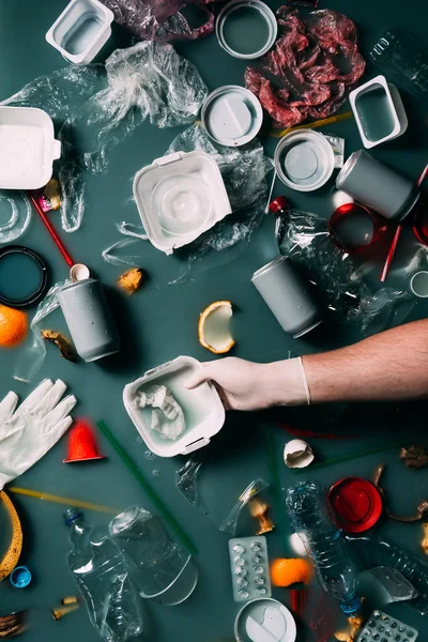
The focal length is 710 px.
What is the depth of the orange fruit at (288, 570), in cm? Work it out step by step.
Endpoints: (269, 572), (312, 572)
Physical span ≈ 13.2 cm
Span in the image = 312 - 269 = 43 px
Depth = focal length × physical span / span in the image = 710 × 13.2 / 43 = 218.0 cm
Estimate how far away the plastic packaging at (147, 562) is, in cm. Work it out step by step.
Endpoints: (132, 507), (180, 604)
Physical span ≈ 33.5 cm
Span in the image = √((180 - 132)² + (604 - 507)²) = 108 px
Depth = focal length × physical span / span in the image = 710 × 33.5 / 108 = 220.2 cm
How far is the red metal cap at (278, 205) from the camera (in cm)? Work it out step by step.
Endpoints: (268, 205), (289, 205)
Physical span ≈ 6.3 cm
Span in the image = 289 - 268 = 21 px
Depth = focal length × physical span / span in the image = 710 × 6.3 / 21 = 213.0 cm
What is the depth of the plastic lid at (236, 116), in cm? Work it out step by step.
Endpoints: (200, 116), (263, 116)
Physical span ≈ 19.9 cm
Span in the image = 263 - 200 = 63 px
Depth = focal length × physical span / span in the image = 710 × 19.9 / 63 = 224.3 cm
